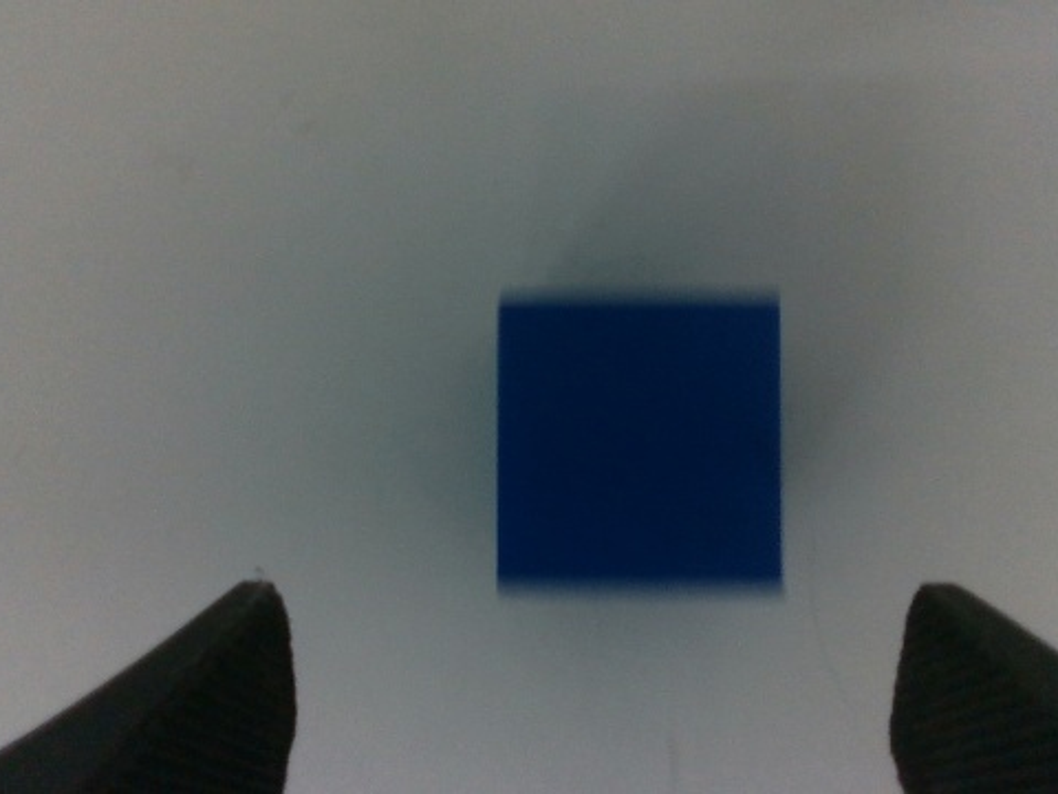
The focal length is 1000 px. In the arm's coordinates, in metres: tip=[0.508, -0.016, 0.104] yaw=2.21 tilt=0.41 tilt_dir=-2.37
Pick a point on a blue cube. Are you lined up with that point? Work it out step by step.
Blue cube: pixel (638, 444)
Spot straight below the gripper: (594, 595)
Gap right in the picture ≈ 0.007 m
Gap up in the picture ≈ 0.026 m
Picture right, in the arm's axes = (cos(yaw), sin(yaw)) = (cos(2.21), sin(2.21)) = (-0.597, 0.803)
Picture up, in the arm's axes = (-sin(yaw), cos(yaw)) = (-0.803, -0.597)
Move = gap right × picture right + gap up × picture up = 0.007 × (-0.597, 0.803) + 0.026 × (-0.803, -0.597) = (-0.025, -0.010) m
New position = tip + move = (0.508, -0.016) + (-0.025, -0.010) = (0.483, -0.026) m
Distance to move = √((-0.025)² + (-0.010)²) = 0.027 m
Lined up (within 0.02 m)? 0.027 ≥ 0.02, so no
